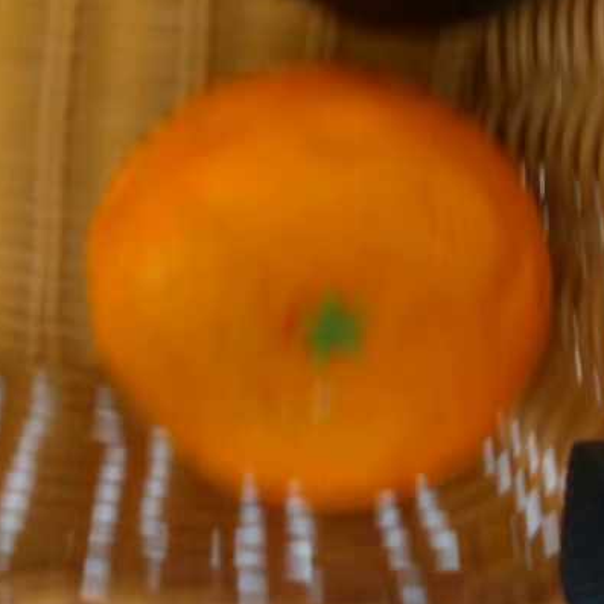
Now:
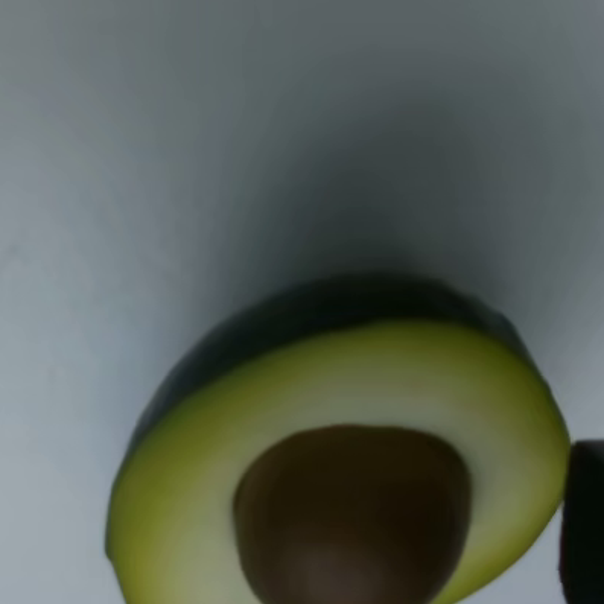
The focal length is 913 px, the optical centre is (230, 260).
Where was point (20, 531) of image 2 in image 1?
out of view
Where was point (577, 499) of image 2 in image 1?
on the gripper
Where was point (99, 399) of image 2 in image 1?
out of view
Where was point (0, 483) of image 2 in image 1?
out of view
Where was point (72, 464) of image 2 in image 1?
out of view
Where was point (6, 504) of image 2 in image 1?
out of view
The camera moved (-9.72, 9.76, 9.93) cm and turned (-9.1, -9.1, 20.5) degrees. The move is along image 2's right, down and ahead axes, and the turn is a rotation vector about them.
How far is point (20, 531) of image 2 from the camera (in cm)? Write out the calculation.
Same point in image 1: out of view, so can't triangulate
Estimated depth ≈ 18.9 cm
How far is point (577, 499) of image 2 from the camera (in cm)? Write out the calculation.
Same point in image 1: it moves with the camera, so can't triangulate
Estimated depth ≈ 11.4 cm
